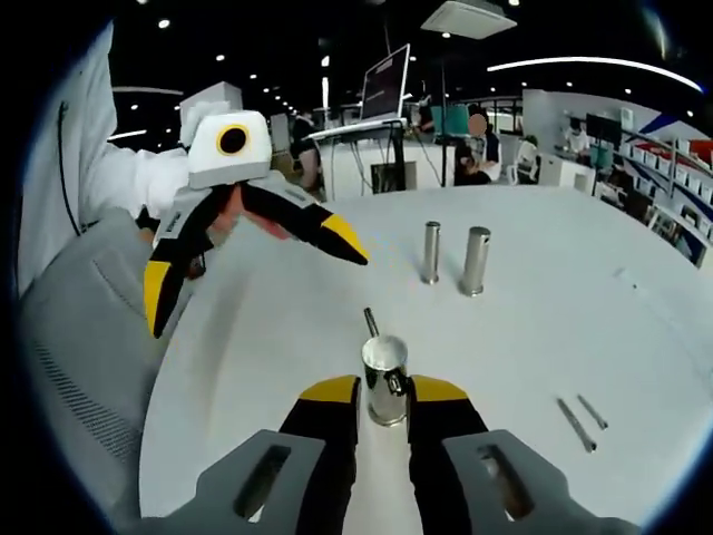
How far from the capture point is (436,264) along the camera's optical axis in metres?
0.223

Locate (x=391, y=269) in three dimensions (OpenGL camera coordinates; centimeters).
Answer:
(2.2, 0.4, -26.1)

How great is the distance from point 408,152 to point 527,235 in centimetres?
178.9

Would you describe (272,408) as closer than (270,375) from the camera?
Yes

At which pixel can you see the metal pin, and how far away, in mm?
(386, 381), 92 mm

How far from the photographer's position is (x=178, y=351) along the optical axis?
0.167m

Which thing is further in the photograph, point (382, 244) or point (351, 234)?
point (382, 244)

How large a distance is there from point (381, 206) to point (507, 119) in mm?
5758

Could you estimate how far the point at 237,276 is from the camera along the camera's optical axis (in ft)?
0.905

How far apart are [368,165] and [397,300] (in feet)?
5.872

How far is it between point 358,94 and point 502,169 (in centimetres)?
364.6

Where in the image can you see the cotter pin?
(370, 322)

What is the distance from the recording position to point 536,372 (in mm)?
130

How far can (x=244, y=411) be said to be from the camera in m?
0.125

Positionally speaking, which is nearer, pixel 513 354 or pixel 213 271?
pixel 513 354

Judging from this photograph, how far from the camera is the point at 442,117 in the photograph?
4.597 feet

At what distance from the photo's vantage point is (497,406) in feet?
0.385

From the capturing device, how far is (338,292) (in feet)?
0.766

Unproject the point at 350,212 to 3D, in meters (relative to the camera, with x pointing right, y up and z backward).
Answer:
(-0.040, 0.114, -0.436)
